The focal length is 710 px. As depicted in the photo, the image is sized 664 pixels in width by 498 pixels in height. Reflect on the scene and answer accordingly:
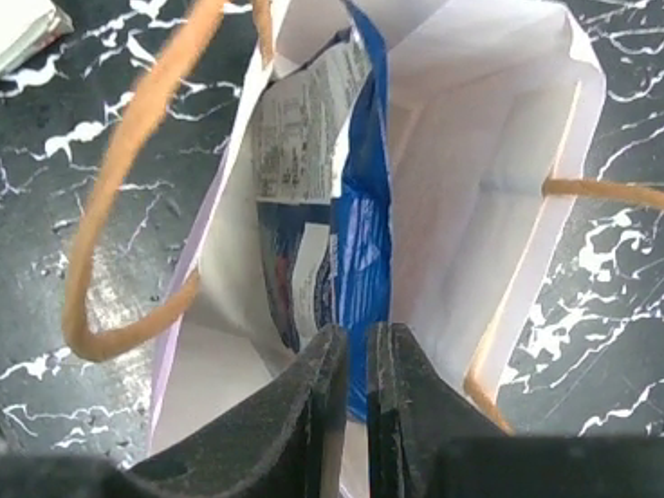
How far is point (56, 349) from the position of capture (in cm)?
36.2

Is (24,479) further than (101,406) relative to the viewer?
No

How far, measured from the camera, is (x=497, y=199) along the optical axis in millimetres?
201

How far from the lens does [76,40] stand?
351 millimetres

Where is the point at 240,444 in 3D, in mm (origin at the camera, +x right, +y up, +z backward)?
(-10, -22, -82)

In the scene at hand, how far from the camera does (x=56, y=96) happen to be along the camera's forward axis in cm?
35.2

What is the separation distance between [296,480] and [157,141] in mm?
294

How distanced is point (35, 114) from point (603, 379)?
1.095 feet

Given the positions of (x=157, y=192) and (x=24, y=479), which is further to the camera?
(x=157, y=192)

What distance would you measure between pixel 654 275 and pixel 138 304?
287mm

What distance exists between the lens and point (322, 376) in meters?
0.110

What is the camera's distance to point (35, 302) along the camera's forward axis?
359 mm

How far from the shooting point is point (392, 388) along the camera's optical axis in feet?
0.331

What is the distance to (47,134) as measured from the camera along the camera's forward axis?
13.91 inches

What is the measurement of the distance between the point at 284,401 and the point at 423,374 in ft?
0.076

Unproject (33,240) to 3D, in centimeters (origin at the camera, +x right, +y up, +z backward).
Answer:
(-14.3, 0.4, -35.6)

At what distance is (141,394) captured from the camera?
1.209 feet

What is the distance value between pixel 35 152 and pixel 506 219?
0.822 feet

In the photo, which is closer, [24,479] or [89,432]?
[24,479]

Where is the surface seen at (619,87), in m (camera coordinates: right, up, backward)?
(0.162, 0.091, -0.387)

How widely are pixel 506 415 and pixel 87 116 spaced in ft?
0.888
